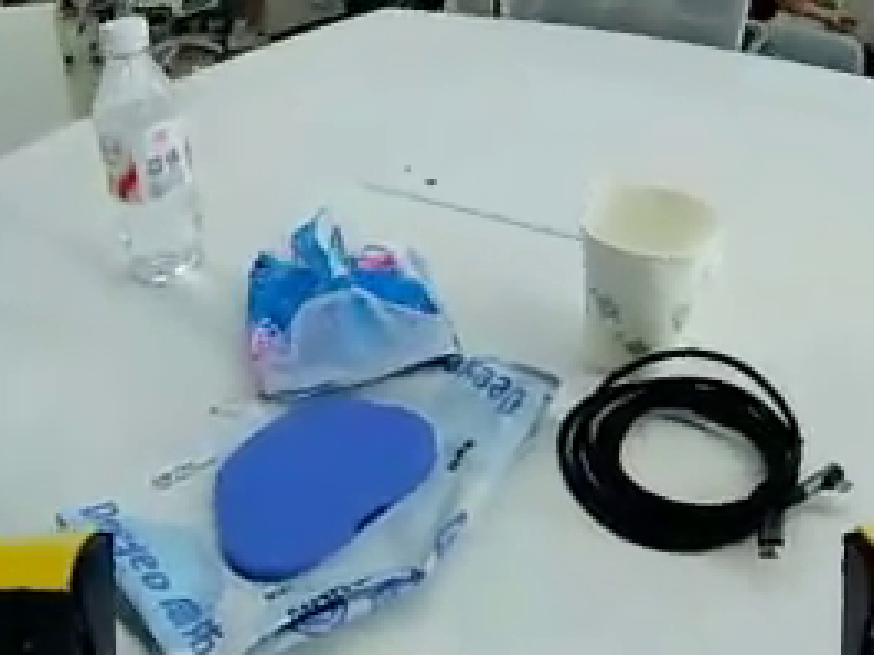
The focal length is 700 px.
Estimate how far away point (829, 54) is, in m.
2.15
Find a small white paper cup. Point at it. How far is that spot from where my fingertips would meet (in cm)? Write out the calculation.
Where the fingertips would meet: at (513, 514), depth ≈ 12.8 cm
Small white paper cup: at (647, 262), depth ≈ 32.8 cm
Ahead = object depth - fingertip depth = 32.8 - 12.8 = 20.0 cm
Right of the fingertips ≈ 8.1 cm
Down from the fingertips ≈ -3.9 cm
Straight-line distance = √(ahead² + right² + down²) = √(20.0² + 8.1² + (-3.9)²) = 21.9 cm
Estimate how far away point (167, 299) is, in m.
0.45
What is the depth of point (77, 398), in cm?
36.1
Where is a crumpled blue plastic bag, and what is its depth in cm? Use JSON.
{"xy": [342, 305], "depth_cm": 33.7}
